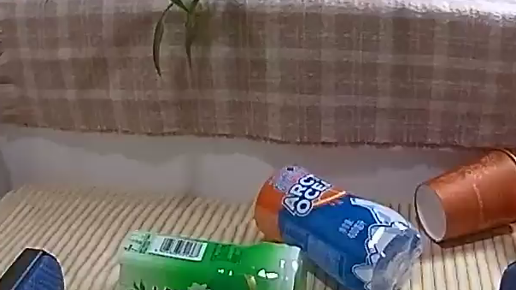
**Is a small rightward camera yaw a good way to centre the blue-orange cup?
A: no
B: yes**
B

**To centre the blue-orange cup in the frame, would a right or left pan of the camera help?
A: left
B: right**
B

